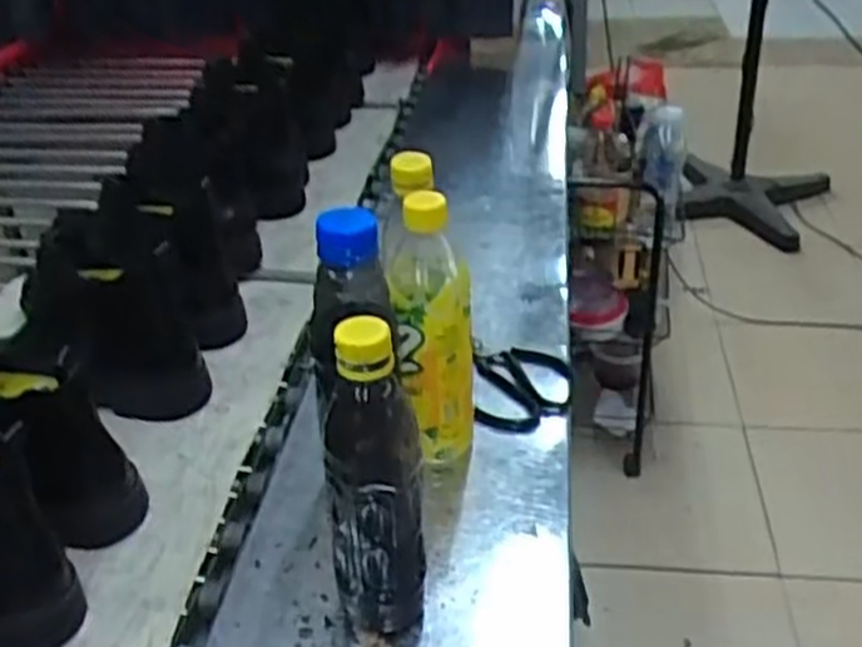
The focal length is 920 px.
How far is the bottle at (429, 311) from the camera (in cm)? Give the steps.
Edges: (414, 190), (456, 460)
Real span ≈ 20.5 cm
Span in pixels = √((456 − 414)² + (460 − 190)²) = 273 px
Distance from the camera = focal length × real span / span in pixels = 920 × 20.5 / 273 = 69.1 cm
